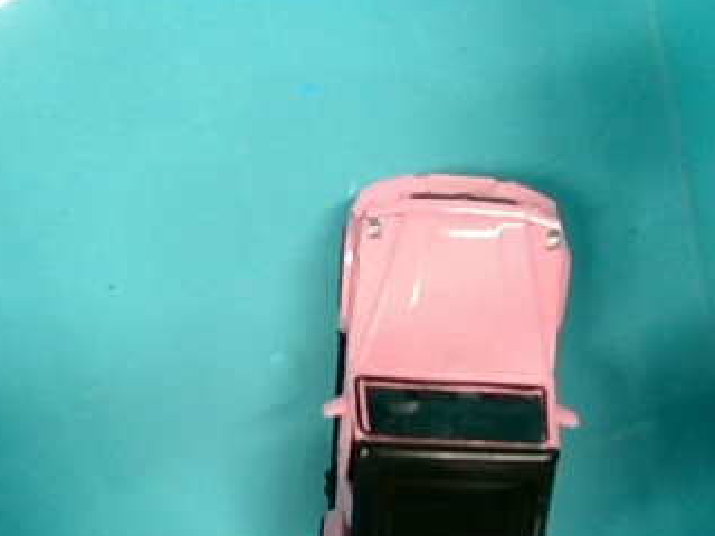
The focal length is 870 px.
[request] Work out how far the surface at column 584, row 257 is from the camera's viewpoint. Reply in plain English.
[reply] 0.217 m, roughly.
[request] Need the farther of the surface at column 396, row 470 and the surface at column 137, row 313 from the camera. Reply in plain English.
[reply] The surface at column 137, row 313, I'd say.
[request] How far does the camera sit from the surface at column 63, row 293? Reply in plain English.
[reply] The depth is 0.217 m.
